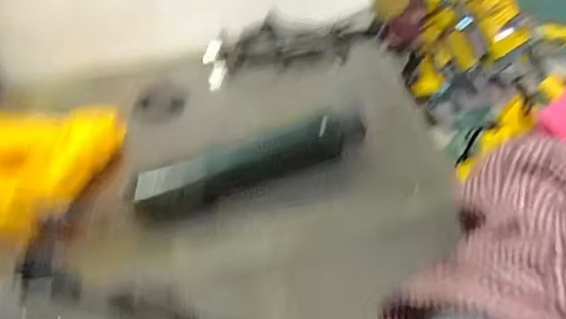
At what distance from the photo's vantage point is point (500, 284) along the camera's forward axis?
25.6 cm

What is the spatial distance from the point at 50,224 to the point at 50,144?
0.294 feet

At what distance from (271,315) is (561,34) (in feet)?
7.04

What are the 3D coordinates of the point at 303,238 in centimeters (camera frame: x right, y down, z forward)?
(1.6, 6.1, 44.4)

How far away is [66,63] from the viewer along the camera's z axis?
76.4cm

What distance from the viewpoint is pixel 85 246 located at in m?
0.44

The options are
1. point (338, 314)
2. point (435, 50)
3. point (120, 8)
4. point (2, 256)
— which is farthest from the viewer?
point (435, 50)

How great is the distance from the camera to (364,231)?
17.47 inches

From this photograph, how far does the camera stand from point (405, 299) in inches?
10.75

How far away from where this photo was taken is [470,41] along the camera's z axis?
1.89 meters

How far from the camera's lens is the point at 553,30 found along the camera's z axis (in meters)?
2.16

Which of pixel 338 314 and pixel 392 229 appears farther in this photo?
pixel 392 229

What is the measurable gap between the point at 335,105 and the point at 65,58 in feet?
1.19

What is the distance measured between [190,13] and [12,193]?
14.88 inches

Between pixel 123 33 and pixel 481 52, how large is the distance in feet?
4.79

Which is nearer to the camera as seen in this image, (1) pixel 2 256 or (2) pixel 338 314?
(2) pixel 338 314

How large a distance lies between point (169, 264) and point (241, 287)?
0.204 ft

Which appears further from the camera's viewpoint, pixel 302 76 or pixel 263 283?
pixel 302 76

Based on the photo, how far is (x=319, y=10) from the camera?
929mm

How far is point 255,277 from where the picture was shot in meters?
0.42

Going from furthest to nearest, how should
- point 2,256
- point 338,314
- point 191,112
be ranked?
point 191,112, point 2,256, point 338,314

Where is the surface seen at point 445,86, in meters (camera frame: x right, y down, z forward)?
(0.526, -0.237, 1.855)

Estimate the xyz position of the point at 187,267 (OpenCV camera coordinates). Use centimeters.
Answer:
(-7.2, 8.1, 43.3)
